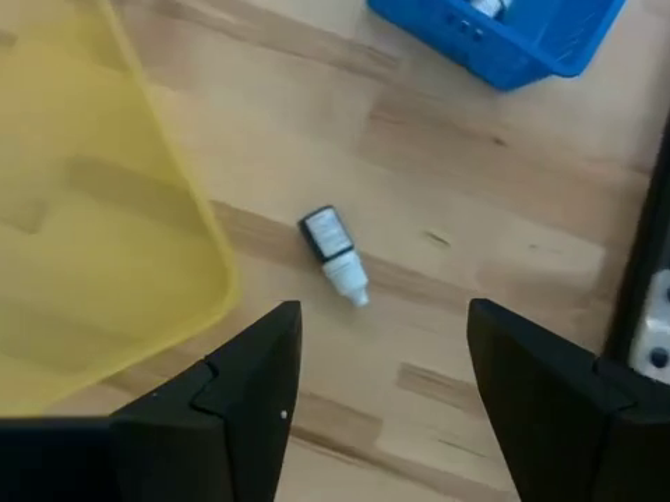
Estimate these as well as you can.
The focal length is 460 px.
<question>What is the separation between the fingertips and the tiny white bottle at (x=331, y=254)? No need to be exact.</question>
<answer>10 centimetres.</answer>
